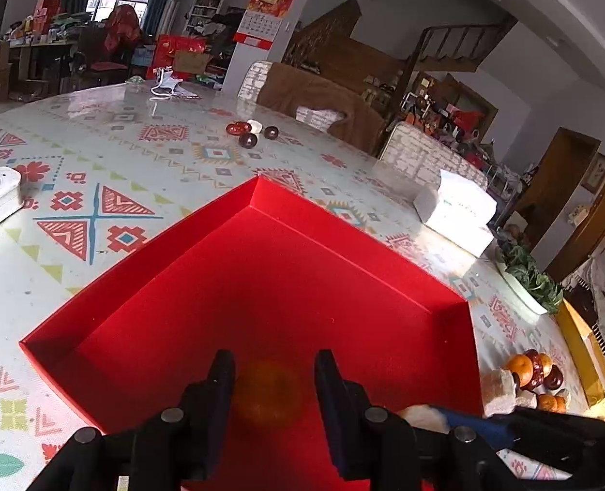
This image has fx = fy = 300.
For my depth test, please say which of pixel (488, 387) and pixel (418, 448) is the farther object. Pixel (488, 387).
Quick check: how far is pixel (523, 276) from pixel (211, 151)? Approximately 57.0 cm.
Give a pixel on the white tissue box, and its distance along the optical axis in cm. (456, 215), 45.0 cm
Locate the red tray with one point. (277, 269)
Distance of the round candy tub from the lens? No round candy tub in this image.
